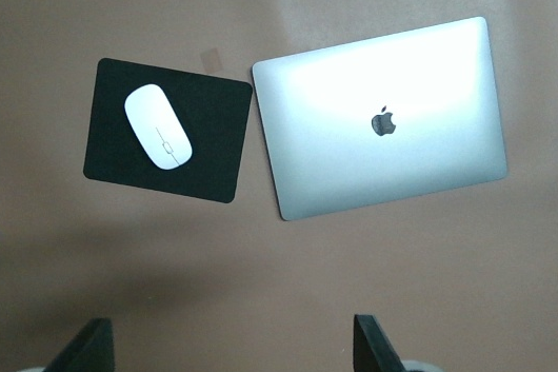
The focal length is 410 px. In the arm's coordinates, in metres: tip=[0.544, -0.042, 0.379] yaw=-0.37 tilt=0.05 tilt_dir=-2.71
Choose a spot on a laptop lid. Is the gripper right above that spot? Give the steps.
Laptop lid: at (380, 119)
Spot straight below the gripper: (263, 182)
Offset right in the picture ≈ 0.153 m
Offset up in the picture ≈ 0.079 m
Picture right, in the arm's axes = (cos(yaw), sin(yaw)) = (cos(-0.37), sin(-0.37)) = (0.932, -0.362)
Picture up, in the arm's axes = (-sin(yaw), cos(yaw)) = (0.362, 0.932)
Move = offset right * picture right + offset up * picture up = 0.153 * (0.932, -0.362) + 0.079 * (0.362, 0.932) = (0.171, 0.018) m
Target = tip + move = (0.544, -0.042) + (0.171, 0.018) = (0.715, -0.024) m
Length of the move = sqrt(0.171^2 + 0.018^2) = 0.172 m
Lined up (within 0.02 m)? 0.172 >= 0.02, so no
